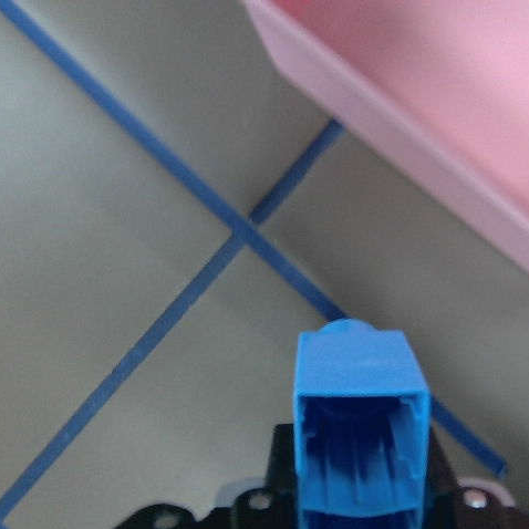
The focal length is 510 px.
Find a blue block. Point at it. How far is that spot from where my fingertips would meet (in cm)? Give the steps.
Where the fingertips would meet: pixel (358, 451), depth ~ 16.0 cm
Blue block: pixel (361, 393), depth ~ 12.7 cm
Ahead = object depth - fingertip depth = 12.7 - 16.0 = -3.3 cm
Right of the fingertips ~ -0.2 cm
Down from the fingertips ~ -2.6 cm
Distance = sqrt(ahead**2 + right**2 + down**2) = sqrt((-3.3)**2 + (-0.2)**2 + (-2.6)**2) = 4.2 cm
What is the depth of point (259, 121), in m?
0.309
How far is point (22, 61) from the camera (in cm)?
31.1
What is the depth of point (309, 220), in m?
0.311
